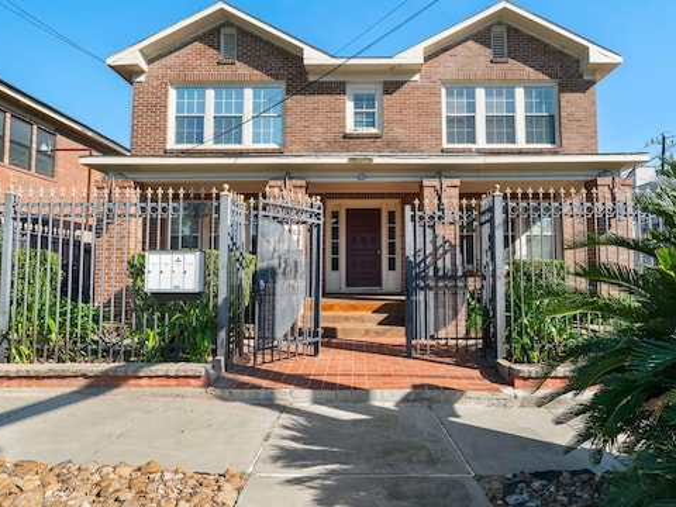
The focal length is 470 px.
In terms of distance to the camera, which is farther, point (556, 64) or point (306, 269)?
point (556, 64)

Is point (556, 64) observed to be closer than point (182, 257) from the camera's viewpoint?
No

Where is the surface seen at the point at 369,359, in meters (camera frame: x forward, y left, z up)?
(6.90, -0.47, -1.57)

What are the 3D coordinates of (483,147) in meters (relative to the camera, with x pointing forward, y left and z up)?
(11.67, -3.69, 2.68)

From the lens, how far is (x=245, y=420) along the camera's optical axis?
14.9ft

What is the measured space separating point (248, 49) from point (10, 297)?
877 centimetres

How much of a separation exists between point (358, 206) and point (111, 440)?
969cm

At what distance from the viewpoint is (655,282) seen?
8.41 feet

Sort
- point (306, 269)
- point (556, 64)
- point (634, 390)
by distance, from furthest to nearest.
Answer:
1. point (556, 64)
2. point (306, 269)
3. point (634, 390)

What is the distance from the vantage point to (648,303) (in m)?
2.58

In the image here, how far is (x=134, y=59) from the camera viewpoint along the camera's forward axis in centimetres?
1203

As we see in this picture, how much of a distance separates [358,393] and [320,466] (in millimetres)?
1808

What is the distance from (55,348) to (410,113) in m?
9.19

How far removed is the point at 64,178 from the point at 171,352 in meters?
14.4

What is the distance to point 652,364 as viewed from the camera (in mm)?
1826

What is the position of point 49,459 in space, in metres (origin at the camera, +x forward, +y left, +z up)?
(3.62, 2.14, -1.54)

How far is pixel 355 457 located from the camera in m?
3.60

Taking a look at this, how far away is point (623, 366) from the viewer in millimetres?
2646

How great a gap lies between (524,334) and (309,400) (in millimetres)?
2912

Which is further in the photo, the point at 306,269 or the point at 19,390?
the point at 306,269

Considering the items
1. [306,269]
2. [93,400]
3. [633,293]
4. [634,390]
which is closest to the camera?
[634,390]

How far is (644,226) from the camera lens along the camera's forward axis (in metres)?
6.38

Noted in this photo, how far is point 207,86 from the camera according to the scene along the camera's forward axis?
41.0ft
